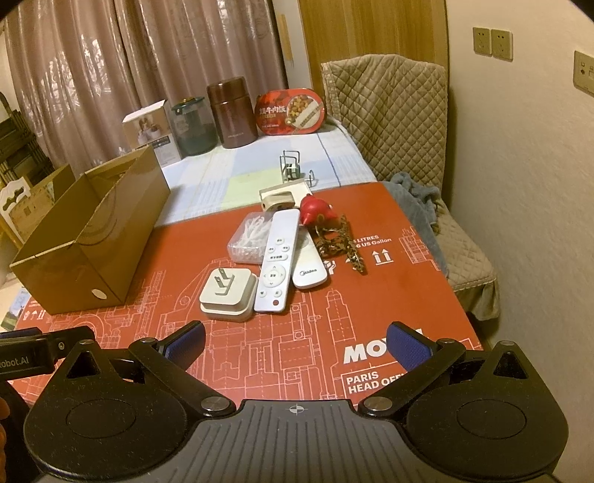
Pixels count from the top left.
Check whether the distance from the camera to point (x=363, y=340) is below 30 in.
Yes.
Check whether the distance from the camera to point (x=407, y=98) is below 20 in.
No.
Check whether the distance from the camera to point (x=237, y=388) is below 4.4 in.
No.
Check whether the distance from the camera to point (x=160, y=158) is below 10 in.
No.
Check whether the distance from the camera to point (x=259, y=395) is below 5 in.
No.
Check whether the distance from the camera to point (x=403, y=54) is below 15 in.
No.
